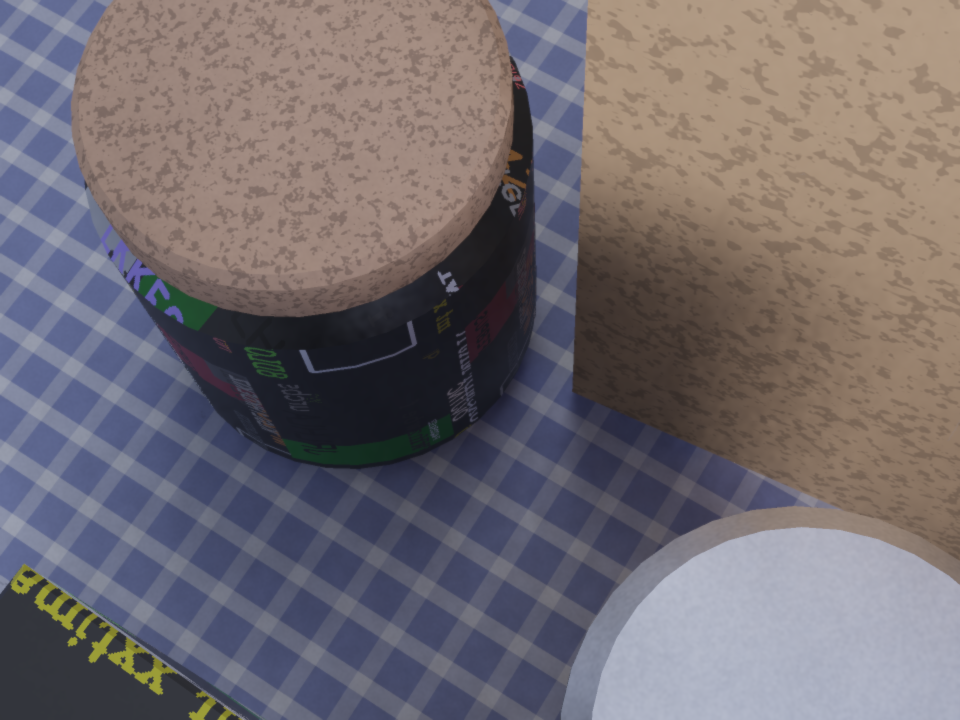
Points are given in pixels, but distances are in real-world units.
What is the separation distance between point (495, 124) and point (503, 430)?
0.10m

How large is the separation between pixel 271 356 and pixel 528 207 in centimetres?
5.7

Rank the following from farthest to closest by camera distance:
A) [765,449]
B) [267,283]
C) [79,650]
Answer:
[765,449] → [267,283] → [79,650]

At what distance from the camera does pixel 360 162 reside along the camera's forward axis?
236 mm

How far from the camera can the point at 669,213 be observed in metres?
0.23

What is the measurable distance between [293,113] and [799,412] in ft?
0.37

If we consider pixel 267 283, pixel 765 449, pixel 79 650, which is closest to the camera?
pixel 79 650

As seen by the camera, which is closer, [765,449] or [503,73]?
[503,73]

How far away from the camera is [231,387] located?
275mm

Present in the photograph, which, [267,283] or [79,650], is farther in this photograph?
[267,283]

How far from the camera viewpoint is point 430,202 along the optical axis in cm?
23.2

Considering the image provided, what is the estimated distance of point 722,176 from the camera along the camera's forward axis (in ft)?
0.68

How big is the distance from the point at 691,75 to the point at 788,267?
0.05 metres

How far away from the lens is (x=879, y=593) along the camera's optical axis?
0.595 feet

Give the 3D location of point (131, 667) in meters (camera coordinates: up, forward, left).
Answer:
(-0.032, 0.145, 0.037)

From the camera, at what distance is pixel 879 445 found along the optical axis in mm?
269

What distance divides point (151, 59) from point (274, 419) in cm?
7.9

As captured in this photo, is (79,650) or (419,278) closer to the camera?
(79,650)

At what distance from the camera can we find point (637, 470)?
316mm

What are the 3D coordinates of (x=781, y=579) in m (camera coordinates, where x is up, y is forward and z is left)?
(-0.029, 0.183, -0.040)

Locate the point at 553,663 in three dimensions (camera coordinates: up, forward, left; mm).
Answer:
(-66, 301, -16)

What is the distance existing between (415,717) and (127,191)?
5.15 inches

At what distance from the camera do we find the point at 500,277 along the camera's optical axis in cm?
26.4
